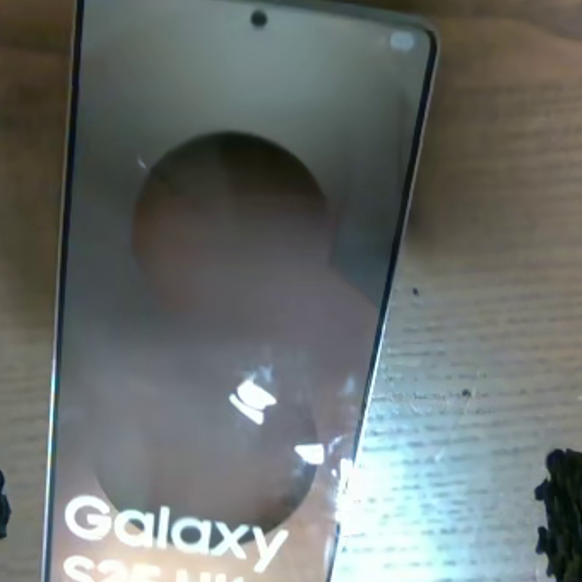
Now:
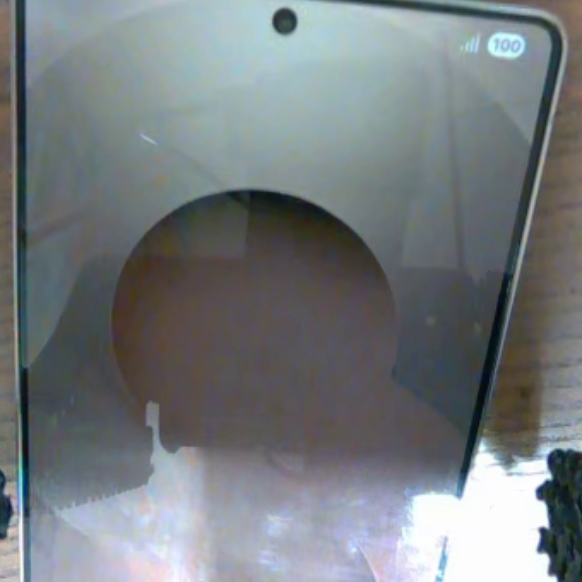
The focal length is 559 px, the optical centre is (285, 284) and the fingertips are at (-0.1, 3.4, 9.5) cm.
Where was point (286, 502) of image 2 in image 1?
[252, 360]
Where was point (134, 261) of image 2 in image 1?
[150, 180]
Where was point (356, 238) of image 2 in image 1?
[302, 165]
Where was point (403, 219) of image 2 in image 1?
[335, 153]
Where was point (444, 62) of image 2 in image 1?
[361, 51]
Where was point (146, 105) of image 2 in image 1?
[162, 75]
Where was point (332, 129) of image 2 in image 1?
[289, 90]
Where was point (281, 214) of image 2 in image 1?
[253, 148]
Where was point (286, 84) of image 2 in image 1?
[259, 58]
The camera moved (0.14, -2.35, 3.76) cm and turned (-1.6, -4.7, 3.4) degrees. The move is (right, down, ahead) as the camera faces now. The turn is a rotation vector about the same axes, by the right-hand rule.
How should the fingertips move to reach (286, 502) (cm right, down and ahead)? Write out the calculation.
Match in image 1: (252, 360)
Lens distortion: small
Without the rotation = (252, 360) rotated by (1.6, 4.7, -3.4) degrees = (302, 345)
Shift in y = 345 − 502 = -157 px
Pixels from centre = 345 − 284 = 61 px
Depth = (focal length × move down − pixels from centre × move ahead) / shift = (559 × (-2.35) − 61 × 3.76) / (-157) = (-1313.65 − 229.36) / (-157) = -1543.01 / (-157) = 9.8 cm
Right of the camera = (x − centre x) × depth / focal length = (286 − 285) × 9.8 / 559 = 0.0 cm
Down from the camera = (y − centre y) × depth / focal length = (502 − 284) × 9.8 / 559 = 3.8 cm
Offset = (right, down, depth) − fingertips = (0.0, 3.8, 9.8) − (-0.1, 3.4, 9.5) = (0.1, 0.4, 0.3) cm
Is that point where the fingertips would close? yes
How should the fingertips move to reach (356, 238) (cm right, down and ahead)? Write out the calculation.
Match in image 1: (302, 165)
Lens distortion: small
Without the rotation = (302, 165) rotated by (1.6, 4.7, -3.4) degrees = (341, 146)
Shift in y = 146 − 238 = -92 px
Pixels from centre = 146 − 284 = -138 px
Depth = (focal length × move down − pixels from centre × move ahead) / shift = (559 × (-2.35) − (-138) × 3.76) / (-92) = (-1313.65 − (-518.88)) / (-92) = -794.77 / (-92) = 8.6 cm
Right of the camera = (x − centre x) × depth / focal length = (356 − 285) × 8.6 / 559 = 1.1 cm
Down from the camera = (y − centre y) × depth / focal length = (238 − 284) × 8.6 / 559 = -0.7 cm
Offset = (right, down, depth) − fingertips = (1.1, -0.7, 8.6) − (-0.1, 3.4, 9.5) = (1.2, -4.1, -0.9) cm
Is that point where the fingertips would close? no
